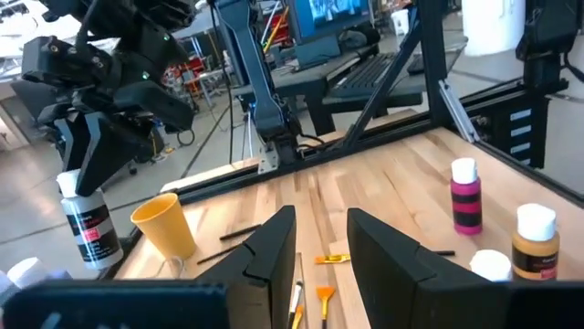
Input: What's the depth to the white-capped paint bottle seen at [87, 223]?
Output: It's roughly 279 millimeters from the lens.
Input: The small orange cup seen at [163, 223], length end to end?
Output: Roughly 113 millimeters at its longest.
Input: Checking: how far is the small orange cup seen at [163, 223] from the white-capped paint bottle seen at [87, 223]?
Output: It comes to 226 millimeters.
